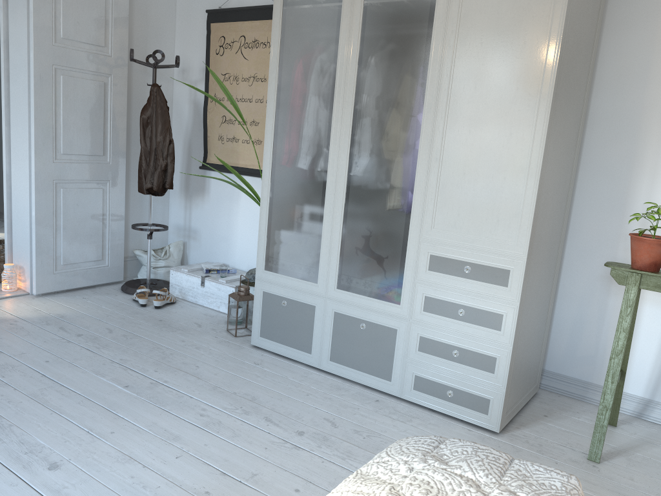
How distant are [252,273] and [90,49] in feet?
5.98

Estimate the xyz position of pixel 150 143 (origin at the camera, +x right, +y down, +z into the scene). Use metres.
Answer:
(-1.22, -0.78, 3.88)

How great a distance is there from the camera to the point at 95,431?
219cm

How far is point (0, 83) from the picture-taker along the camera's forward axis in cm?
610

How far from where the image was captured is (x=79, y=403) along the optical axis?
2404 mm

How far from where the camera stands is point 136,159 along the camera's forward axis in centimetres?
429

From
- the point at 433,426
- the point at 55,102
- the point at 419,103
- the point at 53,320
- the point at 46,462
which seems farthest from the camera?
the point at 419,103

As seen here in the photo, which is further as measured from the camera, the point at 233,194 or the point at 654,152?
the point at 233,194

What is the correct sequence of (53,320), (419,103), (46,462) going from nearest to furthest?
(46,462)
(53,320)
(419,103)

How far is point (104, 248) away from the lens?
4.12 metres

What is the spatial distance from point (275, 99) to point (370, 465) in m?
2.24

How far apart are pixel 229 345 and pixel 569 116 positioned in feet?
6.82

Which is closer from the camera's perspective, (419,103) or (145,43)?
(145,43)

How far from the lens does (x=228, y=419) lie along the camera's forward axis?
2378 millimetres

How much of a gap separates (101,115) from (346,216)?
2580mm

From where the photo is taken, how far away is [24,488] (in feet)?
5.97

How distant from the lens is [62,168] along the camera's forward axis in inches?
147

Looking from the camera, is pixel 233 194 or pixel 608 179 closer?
pixel 608 179

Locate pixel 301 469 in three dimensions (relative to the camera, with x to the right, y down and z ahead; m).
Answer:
(-0.11, 0.76, 2.06)

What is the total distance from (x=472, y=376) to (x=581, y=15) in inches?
61.5

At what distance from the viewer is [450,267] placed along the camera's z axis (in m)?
2.50

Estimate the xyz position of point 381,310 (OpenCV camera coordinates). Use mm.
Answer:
(240, 249, 2716)

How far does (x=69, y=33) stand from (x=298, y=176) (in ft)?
7.81
